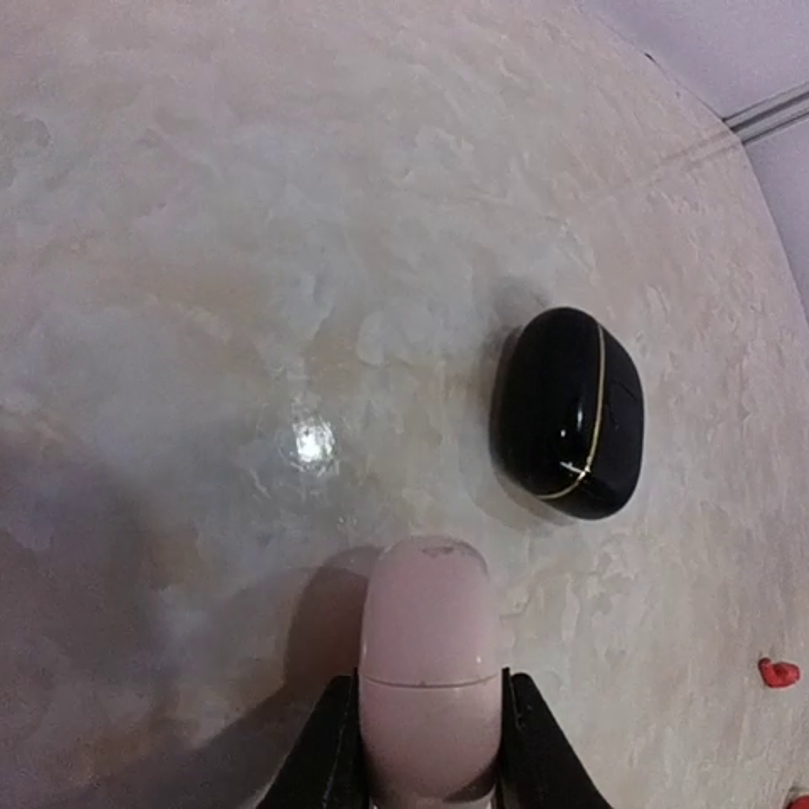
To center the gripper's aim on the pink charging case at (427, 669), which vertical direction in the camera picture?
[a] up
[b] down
a
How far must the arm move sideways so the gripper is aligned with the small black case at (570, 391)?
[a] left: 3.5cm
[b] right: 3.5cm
b
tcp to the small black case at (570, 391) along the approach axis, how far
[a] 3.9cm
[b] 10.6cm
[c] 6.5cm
c
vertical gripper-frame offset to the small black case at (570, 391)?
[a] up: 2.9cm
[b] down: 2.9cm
a
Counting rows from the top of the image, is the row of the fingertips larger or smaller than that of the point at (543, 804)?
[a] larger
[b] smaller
b
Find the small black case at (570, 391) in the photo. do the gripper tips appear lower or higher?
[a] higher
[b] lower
b
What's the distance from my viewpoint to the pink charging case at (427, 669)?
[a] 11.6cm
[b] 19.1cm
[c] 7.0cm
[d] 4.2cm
c
